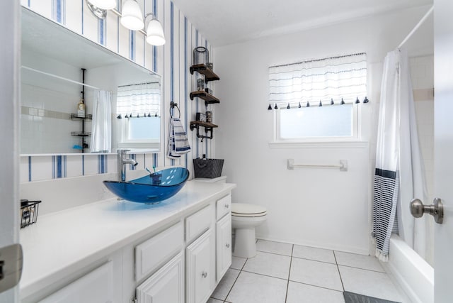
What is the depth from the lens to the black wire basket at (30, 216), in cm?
85.1
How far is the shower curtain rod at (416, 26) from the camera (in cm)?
158.1
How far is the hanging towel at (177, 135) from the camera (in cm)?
194.5
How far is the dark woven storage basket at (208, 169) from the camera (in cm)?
227.1
